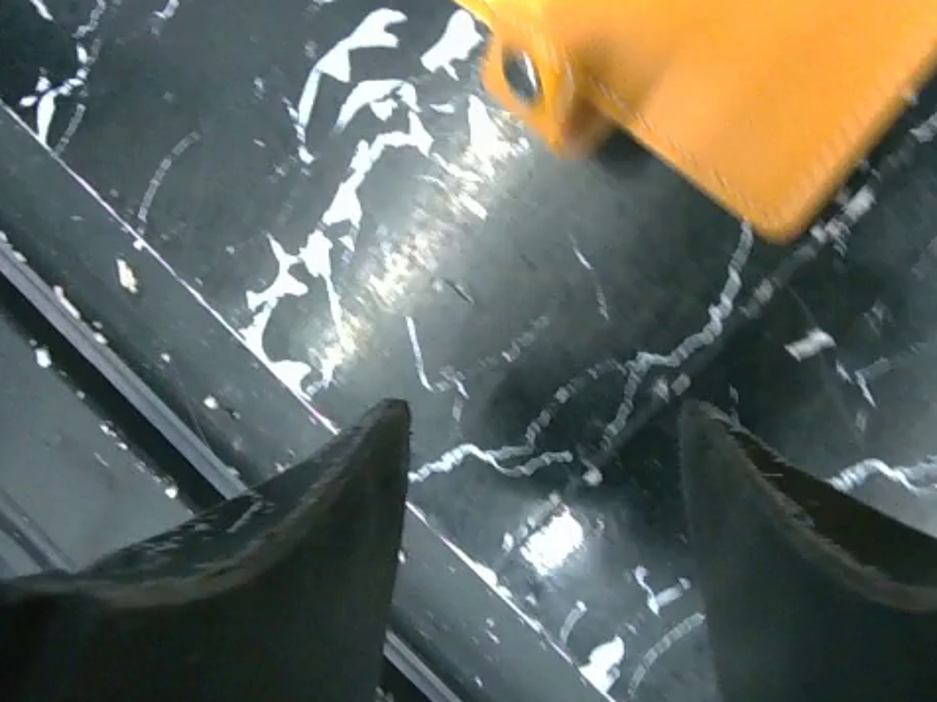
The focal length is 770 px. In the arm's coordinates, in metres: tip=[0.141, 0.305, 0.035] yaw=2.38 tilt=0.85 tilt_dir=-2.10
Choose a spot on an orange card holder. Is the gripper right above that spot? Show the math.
Orange card holder: pixel (743, 6)
Where the gripper would land: (574, 407)
Error right in the picture ≈ 0.037 m
Error up in the picture ≈ 0.077 m
Picture right, in the arm's axes = (cos(yaw), sin(yaw)) = (cos(2.38), sin(2.38)) = (-0.724, 0.690)
Picture up, in the arm's axes = (-sin(yaw), cos(yaw)) = (-0.690, -0.724)
Move = error right * picture right + error up * picture up = 0.037 * (-0.724, 0.690) + 0.077 * (-0.690, -0.724) = (-0.080, -0.030) m
Goal = tip + move = (0.141, 0.305) + (-0.080, -0.030) = (0.061, 0.275) m
Length of the move = sqrt((-0.080)^2 + (-0.030)^2) = 0.085 m
Lined up (within 0.02 m)? 0.085 >= 0.02, so no
